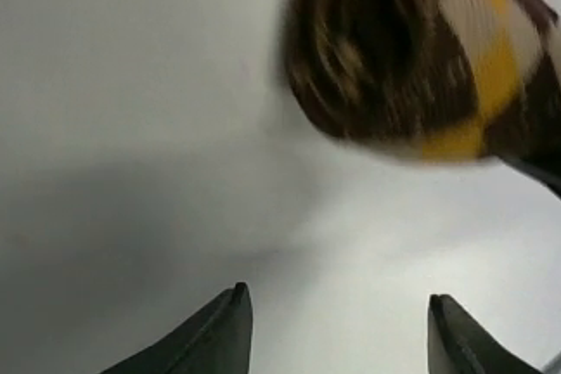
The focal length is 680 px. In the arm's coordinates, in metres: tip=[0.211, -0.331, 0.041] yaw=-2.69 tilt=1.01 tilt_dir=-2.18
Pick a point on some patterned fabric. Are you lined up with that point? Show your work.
Patterned fabric: pixel (430, 56)
Going straight down, the gripper lands at: (239, 264)
Error right in the image ~ 0.009 m
Error up in the image ~ 0.055 m
Image right, in the arm's axes = (cos(yaw), sin(yaw)) = (cos(-2.69), sin(-2.69)) = (-0.900, -0.436)
Image up, in the arm's axes = (-sin(yaw), cos(yaw)) = (0.436, -0.900)
Move = error right * image right + error up * image up = 0.009 * (-0.900, -0.436) + 0.055 * (0.436, -0.900) = (0.016, -0.053) m
Goal = tip + move = (0.211, -0.331) + (0.016, -0.053) = (0.227, -0.384) m
Distance to move = sqrt(0.016**2 + (-0.053)**2) = 0.055 m
Lined up (within 0.02 m)? 0.055 >= 0.02, so no
